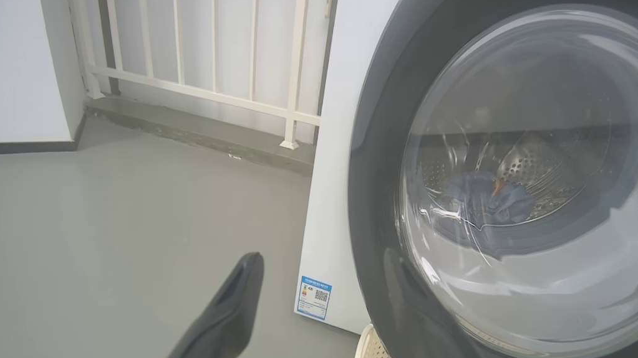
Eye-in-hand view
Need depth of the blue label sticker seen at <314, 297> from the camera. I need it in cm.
Around 62.0 centimetres.
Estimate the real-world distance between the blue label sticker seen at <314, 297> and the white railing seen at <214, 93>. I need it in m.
They're about 0.996 metres apart.
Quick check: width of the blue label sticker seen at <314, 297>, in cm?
Probably around 6.3 centimetres.
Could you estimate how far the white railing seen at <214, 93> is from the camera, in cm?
Somewhere near 123.8 centimetres.
